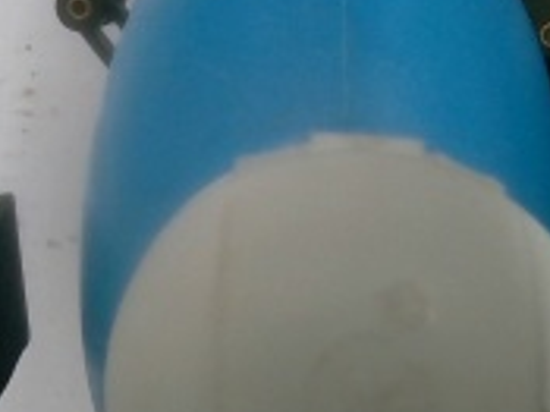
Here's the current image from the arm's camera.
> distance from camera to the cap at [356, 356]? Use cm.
about 4.8 cm
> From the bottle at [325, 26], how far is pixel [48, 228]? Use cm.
about 29.7 cm
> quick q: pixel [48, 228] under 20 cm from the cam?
no
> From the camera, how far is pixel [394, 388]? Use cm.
about 4.8 cm
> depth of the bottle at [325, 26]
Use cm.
about 6.6 cm
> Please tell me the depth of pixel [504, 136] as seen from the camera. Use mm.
about 63 mm
